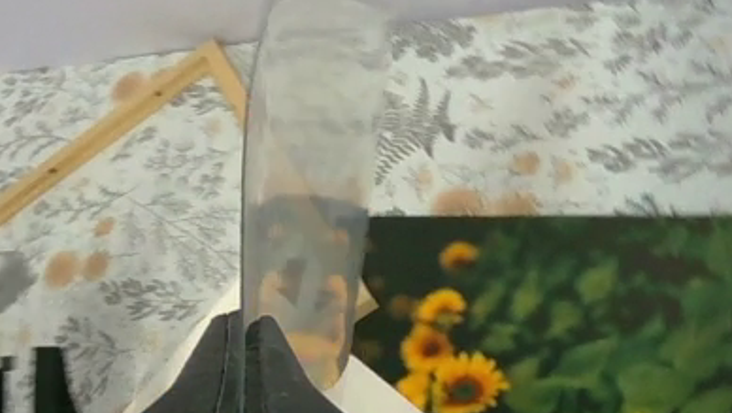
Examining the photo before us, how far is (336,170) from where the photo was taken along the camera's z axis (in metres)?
0.647

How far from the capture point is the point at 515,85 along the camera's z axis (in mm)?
625

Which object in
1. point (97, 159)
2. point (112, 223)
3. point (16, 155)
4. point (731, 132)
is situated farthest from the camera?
point (16, 155)

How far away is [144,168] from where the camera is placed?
727mm

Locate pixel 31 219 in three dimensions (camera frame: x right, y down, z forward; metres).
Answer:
(-0.324, 0.012, 0.753)

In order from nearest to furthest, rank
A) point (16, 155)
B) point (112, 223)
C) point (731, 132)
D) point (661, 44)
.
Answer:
point (731, 132) → point (661, 44) → point (112, 223) → point (16, 155)

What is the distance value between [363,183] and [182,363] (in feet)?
0.636

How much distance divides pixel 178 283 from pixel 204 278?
25mm

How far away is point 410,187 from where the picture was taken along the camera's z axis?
61.2 centimetres

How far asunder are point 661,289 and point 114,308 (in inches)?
16.19

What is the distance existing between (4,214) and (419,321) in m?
0.458

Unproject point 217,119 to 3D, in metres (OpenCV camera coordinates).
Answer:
(-0.134, -0.078, 0.724)

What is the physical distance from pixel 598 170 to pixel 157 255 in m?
0.348

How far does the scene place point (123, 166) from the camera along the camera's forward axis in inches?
29.20

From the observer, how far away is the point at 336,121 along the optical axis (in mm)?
672

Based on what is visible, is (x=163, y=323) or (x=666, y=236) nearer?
(x=666, y=236)

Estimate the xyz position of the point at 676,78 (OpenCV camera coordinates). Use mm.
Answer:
(203, -85, 580)

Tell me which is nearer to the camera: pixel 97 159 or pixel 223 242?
pixel 223 242

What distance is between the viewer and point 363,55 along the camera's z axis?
69.8 cm

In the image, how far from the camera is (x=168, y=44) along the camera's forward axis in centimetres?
78.8

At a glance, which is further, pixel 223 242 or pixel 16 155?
pixel 16 155

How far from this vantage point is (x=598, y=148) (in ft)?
1.878

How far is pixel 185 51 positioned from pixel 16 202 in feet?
0.744
